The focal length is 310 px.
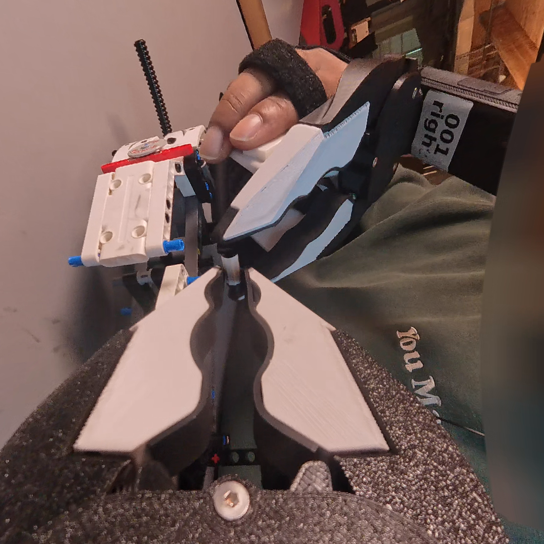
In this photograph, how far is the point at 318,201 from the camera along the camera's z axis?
194mm

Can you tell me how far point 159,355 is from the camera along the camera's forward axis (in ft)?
0.269

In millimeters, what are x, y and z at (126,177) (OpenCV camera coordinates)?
(-73, -46, 154)

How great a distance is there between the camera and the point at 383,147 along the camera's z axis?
196mm

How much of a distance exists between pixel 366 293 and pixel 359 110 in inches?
7.24

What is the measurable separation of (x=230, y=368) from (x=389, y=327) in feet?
0.514

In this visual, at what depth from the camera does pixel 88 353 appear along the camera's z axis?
0.166 metres

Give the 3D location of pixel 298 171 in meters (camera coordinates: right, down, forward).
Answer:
(0.011, -0.041, 0.140)

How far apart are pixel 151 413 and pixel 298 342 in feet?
0.148

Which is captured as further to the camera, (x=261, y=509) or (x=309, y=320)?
(x=309, y=320)

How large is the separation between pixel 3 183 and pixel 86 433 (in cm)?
14.2

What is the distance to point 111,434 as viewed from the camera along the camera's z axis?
0.060 meters

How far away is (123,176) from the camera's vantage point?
0.155m

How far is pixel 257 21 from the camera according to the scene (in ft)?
1.693

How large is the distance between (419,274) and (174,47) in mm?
314

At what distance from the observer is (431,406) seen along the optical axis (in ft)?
0.813

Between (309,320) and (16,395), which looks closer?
(309,320)

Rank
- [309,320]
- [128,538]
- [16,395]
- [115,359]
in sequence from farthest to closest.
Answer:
1. [16,395]
2. [309,320]
3. [115,359]
4. [128,538]

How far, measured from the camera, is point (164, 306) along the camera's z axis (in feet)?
0.336

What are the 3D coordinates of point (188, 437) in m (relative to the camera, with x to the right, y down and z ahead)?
(-0.018, 0.037, 0.064)

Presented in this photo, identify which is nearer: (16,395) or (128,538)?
(128,538)

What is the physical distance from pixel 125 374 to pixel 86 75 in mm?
212

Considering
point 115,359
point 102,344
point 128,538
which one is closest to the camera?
point 128,538
